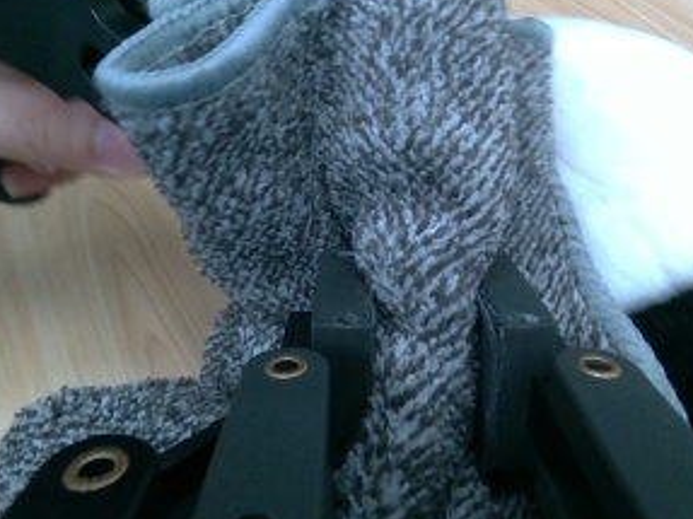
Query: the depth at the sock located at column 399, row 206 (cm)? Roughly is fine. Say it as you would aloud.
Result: eight centimetres
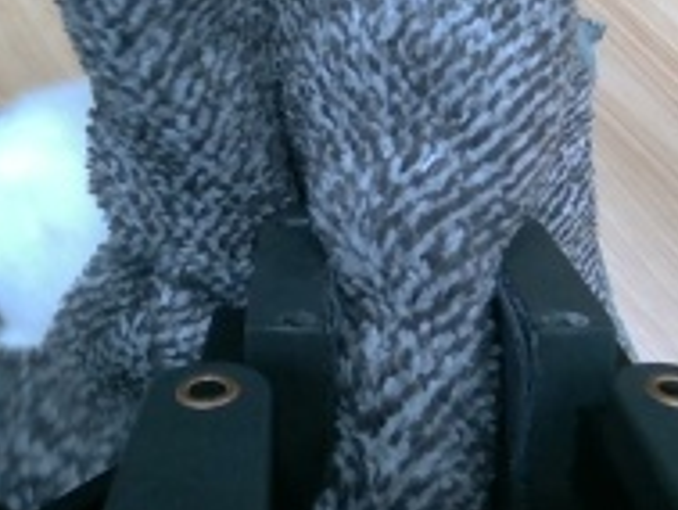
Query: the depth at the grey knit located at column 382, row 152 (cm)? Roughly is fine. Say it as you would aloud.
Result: eight centimetres
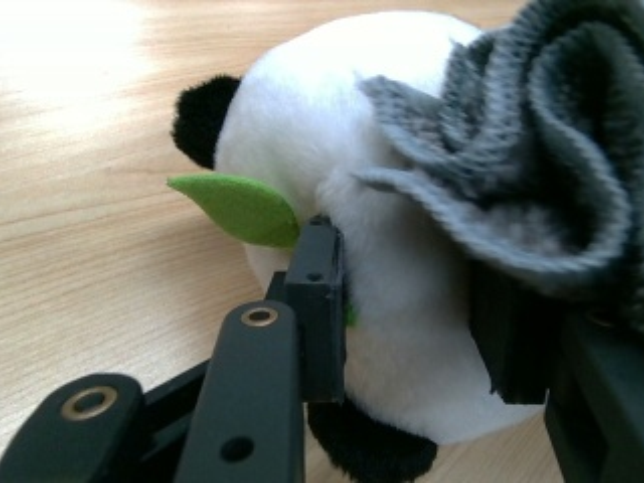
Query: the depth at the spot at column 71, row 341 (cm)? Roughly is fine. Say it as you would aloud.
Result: fifteen centimetres
